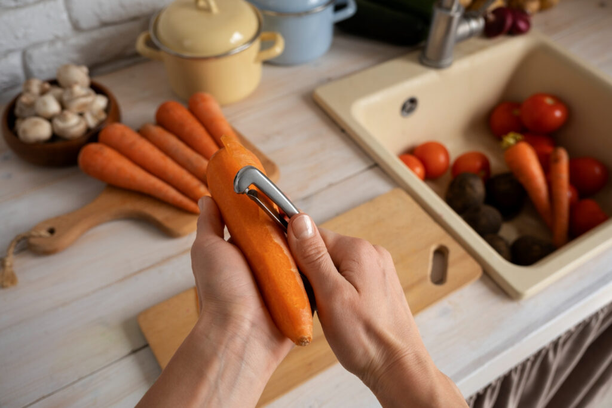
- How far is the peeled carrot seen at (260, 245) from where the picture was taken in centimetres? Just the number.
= 62.1
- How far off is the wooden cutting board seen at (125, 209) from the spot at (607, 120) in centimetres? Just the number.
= 67.5
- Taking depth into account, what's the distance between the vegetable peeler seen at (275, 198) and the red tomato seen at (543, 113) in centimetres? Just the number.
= 57.2
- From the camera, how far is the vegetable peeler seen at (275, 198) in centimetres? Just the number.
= 60.7
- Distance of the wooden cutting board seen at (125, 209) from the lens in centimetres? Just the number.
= 80.7
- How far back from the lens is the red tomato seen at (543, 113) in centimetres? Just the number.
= 102.5
